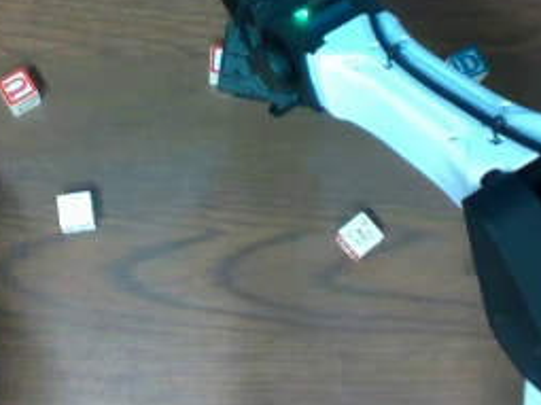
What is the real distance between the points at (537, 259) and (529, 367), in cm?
8.1
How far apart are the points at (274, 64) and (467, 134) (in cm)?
16.5
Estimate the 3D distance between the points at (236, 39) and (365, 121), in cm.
23.4
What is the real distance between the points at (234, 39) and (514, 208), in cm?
39.2
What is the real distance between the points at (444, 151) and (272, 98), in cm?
30.7
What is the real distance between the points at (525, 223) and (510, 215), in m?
0.008
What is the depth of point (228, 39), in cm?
82.3
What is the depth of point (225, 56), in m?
0.823
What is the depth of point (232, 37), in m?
0.823
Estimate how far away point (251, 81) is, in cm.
82.3
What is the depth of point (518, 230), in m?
0.465
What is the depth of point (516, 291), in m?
0.479
